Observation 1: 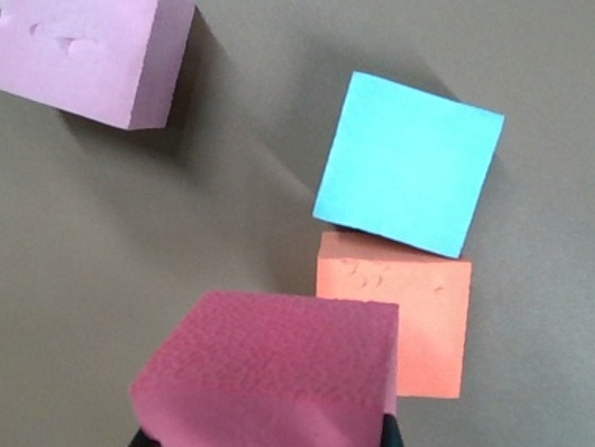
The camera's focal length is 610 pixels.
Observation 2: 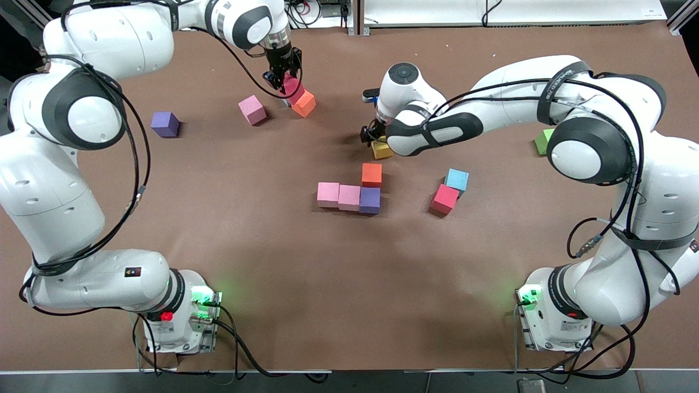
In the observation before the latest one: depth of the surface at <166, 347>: 15 centimetres.
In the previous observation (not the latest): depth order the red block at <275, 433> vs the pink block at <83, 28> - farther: The pink block.
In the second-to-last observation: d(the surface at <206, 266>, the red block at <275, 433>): 19 centimetres.
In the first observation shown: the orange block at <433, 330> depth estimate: 25 centimetres.
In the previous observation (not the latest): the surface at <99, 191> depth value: 31 centimetres.
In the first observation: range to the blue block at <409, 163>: 24 centimetres.
